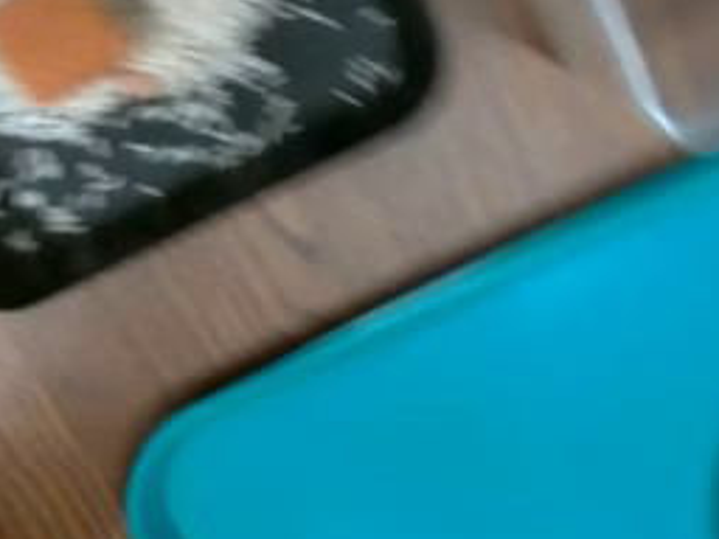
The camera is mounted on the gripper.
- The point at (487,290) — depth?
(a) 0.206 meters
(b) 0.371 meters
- b
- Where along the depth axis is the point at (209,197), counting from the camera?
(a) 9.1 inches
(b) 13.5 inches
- b
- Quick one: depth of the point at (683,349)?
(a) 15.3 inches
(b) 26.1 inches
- a
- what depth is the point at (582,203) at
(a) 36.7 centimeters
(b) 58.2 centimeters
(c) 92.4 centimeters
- a
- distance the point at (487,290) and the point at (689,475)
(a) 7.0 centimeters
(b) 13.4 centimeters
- b
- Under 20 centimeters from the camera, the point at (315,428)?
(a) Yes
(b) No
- b
